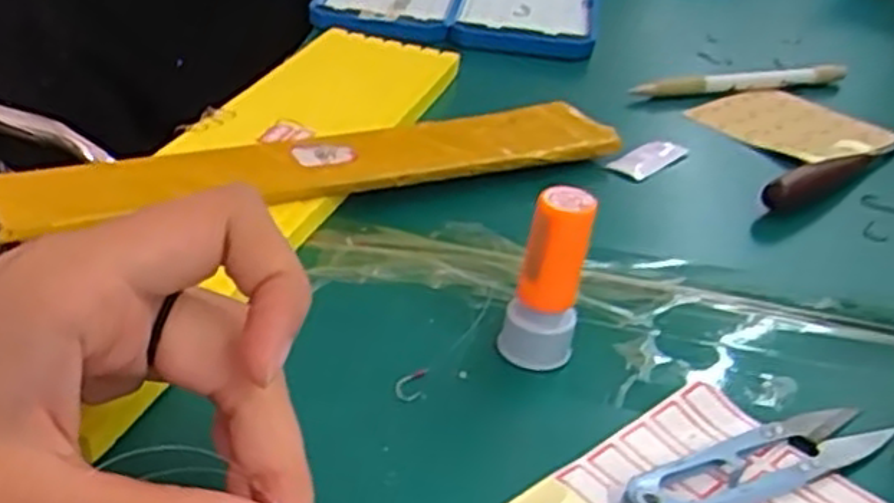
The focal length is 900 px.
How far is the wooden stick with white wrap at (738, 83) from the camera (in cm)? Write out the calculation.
Opposite edges: (630, 90), (847, 74)
True size ≈ 13.0 cm
Size in the image = √((847 − 630)² + (90 − 74)²) = 218 px
Distance = focal length × true size / size in the image = 900 × 13.0 / 218 = 53.7 cm
